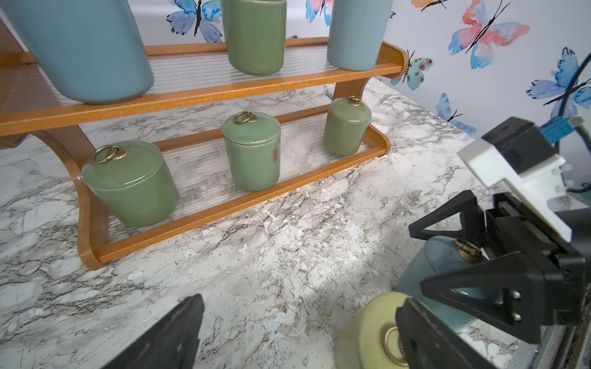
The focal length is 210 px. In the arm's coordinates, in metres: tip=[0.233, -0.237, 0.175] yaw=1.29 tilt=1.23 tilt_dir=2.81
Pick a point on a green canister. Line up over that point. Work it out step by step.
Green canister: at (126, 173)
Spot straight below the gripper: (278, 356)
Offset right in the picture ≈ -0.173 m
Offset up in the picture ≈ 0.132 m
Picture right, in the arm's axes = (cos(yaw), sin(yaw)) = (cos(1.29), sin(1.29)) = (0.277, 0.961)
Picture up, in the arm's axes = (-sin(yaw), cos(yaw)) = (-0.961, 0.277)
Move = offset right × picture right + offset up × picture up = -0.173 × (0.277, 0.961) + 0.132 × (-0.961, 0.277) = (-0.175, -0.130) m
Target = tip + move = (0.233, -0.237) + (-0.175, -0.130) = (0.058, -0.367) m
Distance to move = √((-0.175)² + (-0.130)²) = 0.218 m
Lined up before moving (within 0.02 m)? 0.218 ≥ 0.02, so no
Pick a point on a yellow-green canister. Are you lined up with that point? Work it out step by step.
Yellow-green canister: at (349, 113)
Spot straight below the gripper: (278, 356)
Offset right in the picture ≈ 0.096 m
Offset up in the picture ≈ 0.295 m
Picture right, in the arm's axes = (cos(yaw), sin(yaw)) = (cos(1.29), sin(1.29)) = (0.277, 0.961)
Picture up, in the arm's axes = (-sin(yaw), cos(yaw)) = (-0.961, 0.277)
Move = offset right × picture right + offset up × picture up = 0.096 × (0.277, 0.961) + 0.295 × (-0.961, 0.277) = (-0.257, 0.174) m
Target = tip + move = (0.233, -0.237) + (-0.257, 0.174) = (-0.024, -0.063) m
Distance to move = √((-0.257)² + 0.174²) = 0.310 m
Lined up (within 0.02 m)? 0.310 ≥ 0.02, so no
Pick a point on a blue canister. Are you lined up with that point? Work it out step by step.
Blue canister: at (360, 18)
Spot straight below the gripper: (278, 356)
Offset right in the picture ≈ 0.075 m
Offset up in the picture ≈ 0.304 m
Picture right, in the arm's axes = (cos(yaw), sin(yaw)) = (cos(1.29), sin(1.29)) = (0.277, 0.961)
Picture up, in the arm's axes = (-sin(yaw), cos(yaw)) = (-0.961, 0.277)
Move = offset right × picture right + offset up × picture up = 0.075 × (0.277, 0.961) + 0.304 × (-0.961, 0.277) = (-0.271, 0.156) m
Target = tip + move = (0.233, -0.237) + (-0.271, 0.156) = (-0.038, -0.081) m
Distance to move = √((-0.271)² + 0.156²) = 0.313 m
Lined up (within 0.02 m)? 0.313 ≥ 0.02, so no
